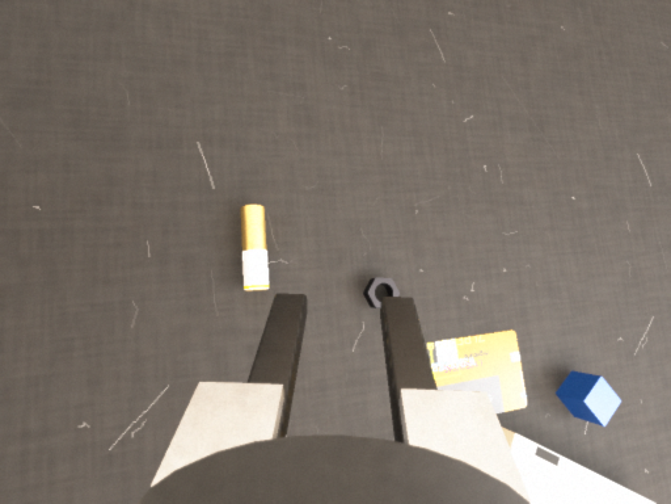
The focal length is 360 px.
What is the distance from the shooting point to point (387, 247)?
0.249 m

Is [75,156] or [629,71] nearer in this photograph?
[75,156]

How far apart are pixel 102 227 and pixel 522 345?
0.942ft

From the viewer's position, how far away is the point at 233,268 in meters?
0.220

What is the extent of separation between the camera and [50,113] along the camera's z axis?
0.676 ft

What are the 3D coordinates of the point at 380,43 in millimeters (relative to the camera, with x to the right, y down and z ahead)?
(34, -156, 272)

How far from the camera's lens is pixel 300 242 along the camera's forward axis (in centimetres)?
23.3

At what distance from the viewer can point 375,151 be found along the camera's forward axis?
25.8 centimetres

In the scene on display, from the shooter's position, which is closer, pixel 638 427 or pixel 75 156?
pixel 75 156

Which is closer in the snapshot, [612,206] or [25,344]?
[25,344]

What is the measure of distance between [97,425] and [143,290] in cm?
7.3

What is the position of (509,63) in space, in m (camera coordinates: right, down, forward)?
(0.145, -0.157, 0.303)

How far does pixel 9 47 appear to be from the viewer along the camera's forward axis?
0.675 feet

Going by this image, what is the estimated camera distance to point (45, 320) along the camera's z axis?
0.626 feet

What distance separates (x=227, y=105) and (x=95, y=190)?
9.4 cm

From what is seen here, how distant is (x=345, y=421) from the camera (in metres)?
0.224

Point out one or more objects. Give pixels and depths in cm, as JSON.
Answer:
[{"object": "block", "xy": [589, 397], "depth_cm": 24.6}, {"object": "card", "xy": [481, 368], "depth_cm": 25.3}, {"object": "nut", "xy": [385, 285], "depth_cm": 24.0}, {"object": "battery", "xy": [254, 247], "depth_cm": 21.1}]

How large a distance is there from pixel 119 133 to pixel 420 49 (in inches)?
8.74
